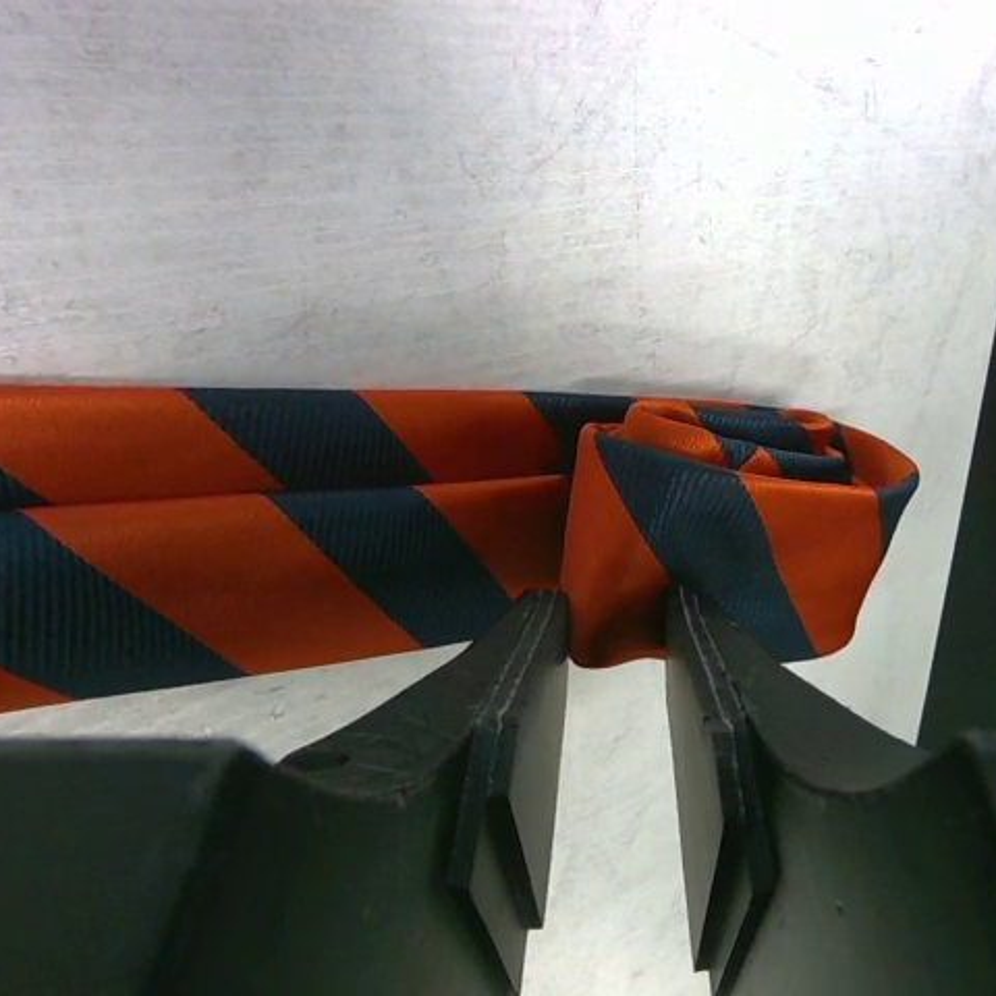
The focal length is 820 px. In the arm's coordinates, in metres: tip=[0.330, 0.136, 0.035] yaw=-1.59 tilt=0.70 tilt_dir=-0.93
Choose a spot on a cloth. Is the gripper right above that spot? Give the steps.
Cloth: at (158, 538)
Where the gripper would land: (602, 598)
Gap right in the picture ≈ -0.066 m
Gap up in the picture ≈ 0.024 m
Picture right, in the arm's axes = (cos(yaw), sin(yaw)) = (cos(-1.59), sin(-1.59)) = (-0.019, -1.000)
Picture up, in the arm's axes = (-sin(yaw), cos(yaw)) = (1.000, -0.019)
Move = gap right × picture right + gap up × picture up = -0.066 × (-0.019, -1.000) + 0.024 × (1.000, -0.019) = (0.025, 0.066) m
Goal = tip + move = (0.330, 0.136) + (0.025, 0.066) = (0.355, 0.202) m
Length of the move = √(0.025² + 0.066²) = 0.071 m
Lined up (within 0.02 m)? 0.071 ≥ 0.02, so no
